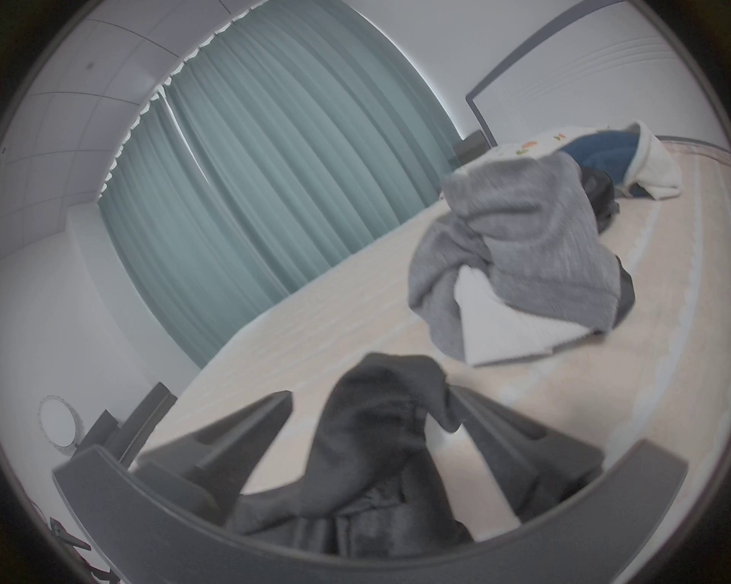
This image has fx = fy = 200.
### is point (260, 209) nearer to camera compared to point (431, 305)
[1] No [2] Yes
[1] No

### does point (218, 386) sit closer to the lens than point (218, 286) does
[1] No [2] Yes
[2] Yes

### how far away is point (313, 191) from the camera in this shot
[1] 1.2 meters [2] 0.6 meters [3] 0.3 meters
[1] 1.2 meters

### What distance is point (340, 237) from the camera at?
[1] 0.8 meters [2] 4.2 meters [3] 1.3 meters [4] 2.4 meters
[3] 1.3 meters

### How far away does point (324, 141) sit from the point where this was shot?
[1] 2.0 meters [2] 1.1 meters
[2] 1.1 meters

